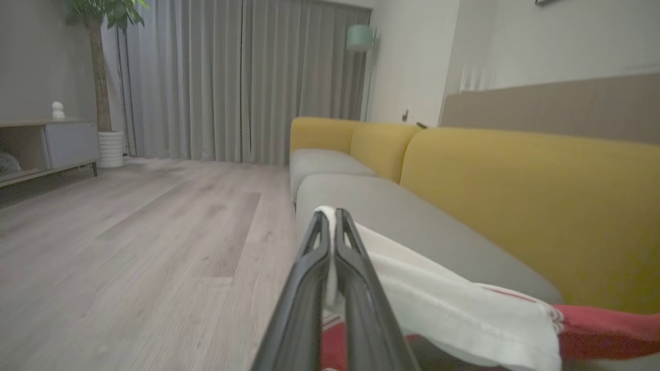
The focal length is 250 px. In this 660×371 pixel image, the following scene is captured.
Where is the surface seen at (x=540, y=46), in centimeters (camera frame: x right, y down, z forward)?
(106.3, -76.5, 122.8)

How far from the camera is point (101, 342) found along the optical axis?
26.42 inches

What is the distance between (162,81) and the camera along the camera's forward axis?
9.386 ft

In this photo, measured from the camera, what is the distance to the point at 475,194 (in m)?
0.89

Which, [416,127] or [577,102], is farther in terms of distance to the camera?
[416,127]

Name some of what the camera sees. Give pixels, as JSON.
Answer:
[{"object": "garment", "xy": [463, 308]}]

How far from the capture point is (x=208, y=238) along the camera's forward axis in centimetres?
129.1

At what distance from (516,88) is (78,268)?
1989 mm

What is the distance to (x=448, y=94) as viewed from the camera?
5.240ft

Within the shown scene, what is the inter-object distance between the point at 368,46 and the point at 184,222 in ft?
8.02

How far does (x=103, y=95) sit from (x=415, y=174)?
282.5 cm

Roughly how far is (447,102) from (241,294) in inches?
62.26

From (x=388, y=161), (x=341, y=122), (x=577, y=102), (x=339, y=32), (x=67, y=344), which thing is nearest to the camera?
(x=67, y=344)

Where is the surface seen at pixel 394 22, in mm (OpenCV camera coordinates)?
(603, -1662, 2360)

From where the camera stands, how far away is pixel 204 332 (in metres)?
0.74

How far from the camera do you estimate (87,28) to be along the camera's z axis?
2084mm

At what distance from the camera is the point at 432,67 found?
1.73 metres

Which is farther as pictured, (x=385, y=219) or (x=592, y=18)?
(x=592, y=18)
